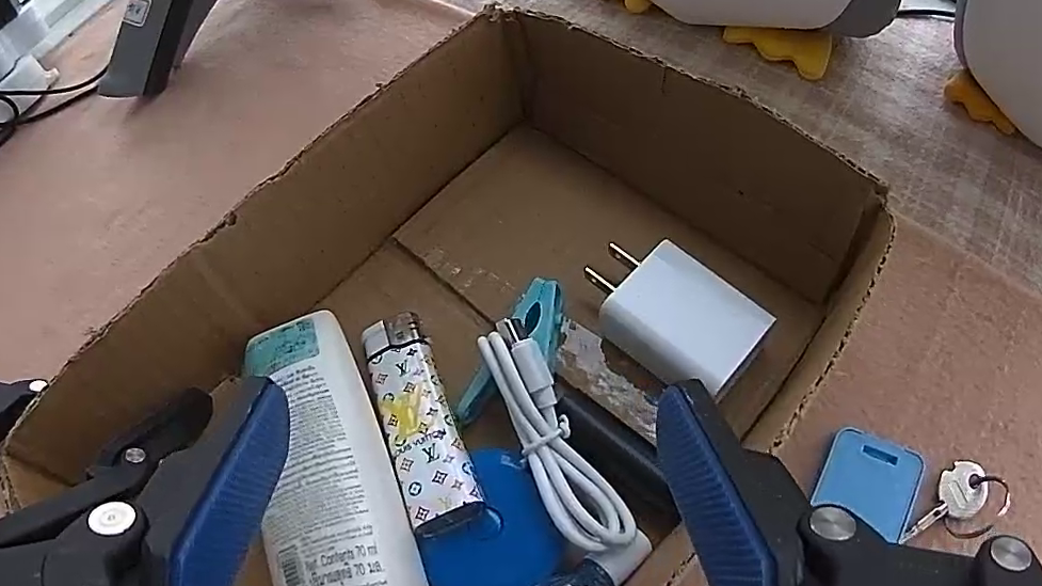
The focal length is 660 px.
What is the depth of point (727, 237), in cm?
22.8
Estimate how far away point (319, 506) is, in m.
0.171
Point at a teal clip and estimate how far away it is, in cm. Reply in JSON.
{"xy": [541, 304], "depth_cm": 21.5}
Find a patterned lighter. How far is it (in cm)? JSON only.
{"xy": [415, 424], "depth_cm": 19.6}
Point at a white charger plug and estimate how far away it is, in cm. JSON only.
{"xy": [680, 317], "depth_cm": 19.2}
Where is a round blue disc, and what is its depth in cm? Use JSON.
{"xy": [490, 531], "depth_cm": 17.6}
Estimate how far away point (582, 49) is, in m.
0.232
